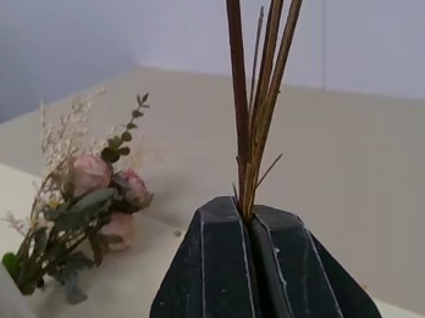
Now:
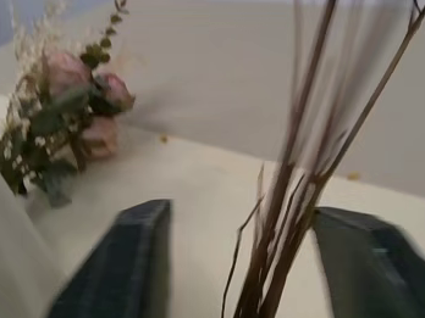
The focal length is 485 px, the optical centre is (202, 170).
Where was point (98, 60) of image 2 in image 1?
[119, 154]
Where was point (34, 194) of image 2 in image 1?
[52, 286]
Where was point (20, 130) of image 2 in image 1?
[44, 231]
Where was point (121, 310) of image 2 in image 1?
on the gripper
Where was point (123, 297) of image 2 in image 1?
on the gripper
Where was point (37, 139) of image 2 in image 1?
[58, 234]
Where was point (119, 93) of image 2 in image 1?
[138, 191]
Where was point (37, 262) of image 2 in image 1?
out of view
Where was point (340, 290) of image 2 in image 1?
on the gripper
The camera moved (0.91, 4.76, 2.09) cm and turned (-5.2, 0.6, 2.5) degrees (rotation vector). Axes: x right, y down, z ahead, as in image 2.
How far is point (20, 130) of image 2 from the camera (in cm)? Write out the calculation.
Match in image 1: (44, 231)
Lens distortion: small
With the camera's turn undone = (44, 231) rotated by (5.2, -0.6, -2.5) degrees = (41, 194)
Parallax in y = 194 - 130 = 64 px
Pixels from centre = 194 - 170 = 24 px
Depth = (focal length · move down - pixels from centre · move ahead) / parallax = (485 · 4.76 - 24 · 2.09) / 64 = (2308.6 - 50.16) / 64 = 2258.44 / 64 = 35.3 cm
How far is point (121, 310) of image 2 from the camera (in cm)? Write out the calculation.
Match in image 1: it moves with the camera, so can't triangulate
Estimated depth ≈ 6.2 cm
